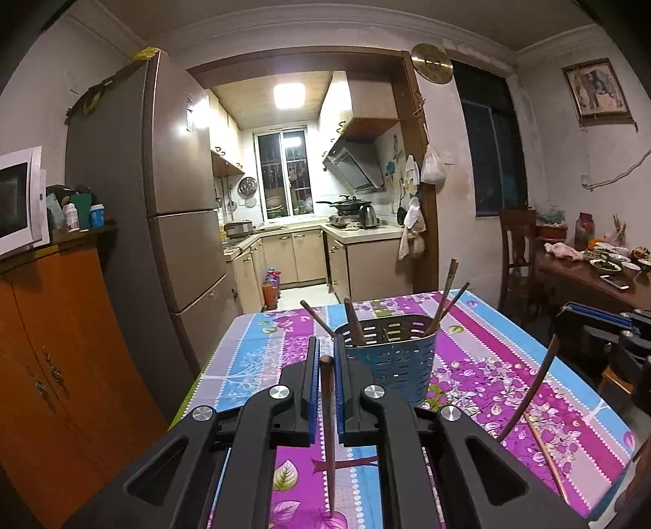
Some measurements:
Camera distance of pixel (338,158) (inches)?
About 99.7in
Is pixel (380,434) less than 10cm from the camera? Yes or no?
Yes
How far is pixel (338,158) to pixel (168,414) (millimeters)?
About 2704mm
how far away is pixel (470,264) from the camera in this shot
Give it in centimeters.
About 161.7cm
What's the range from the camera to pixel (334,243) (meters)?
About 2.228m
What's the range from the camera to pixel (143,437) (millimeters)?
About 630mm
